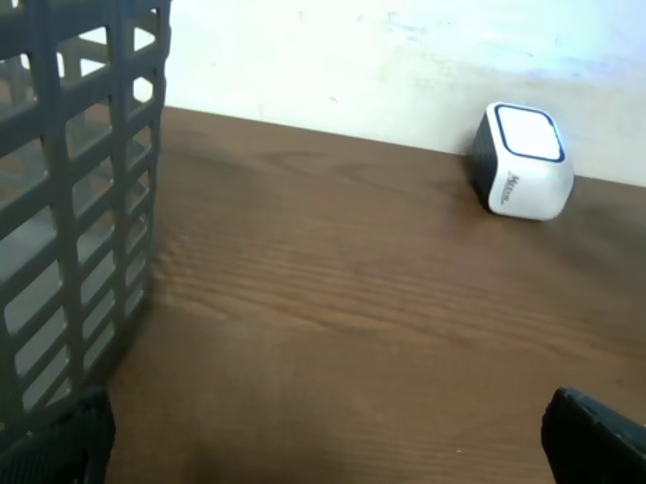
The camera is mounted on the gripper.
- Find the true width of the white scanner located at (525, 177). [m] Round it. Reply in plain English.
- The real width of the white scanner located at (525, 177) is roughly 0.13 meters.
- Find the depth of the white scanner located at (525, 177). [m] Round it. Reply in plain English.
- In camera coordinates, the white scanner located at (525, 177) has a depth of 0.47 meters.
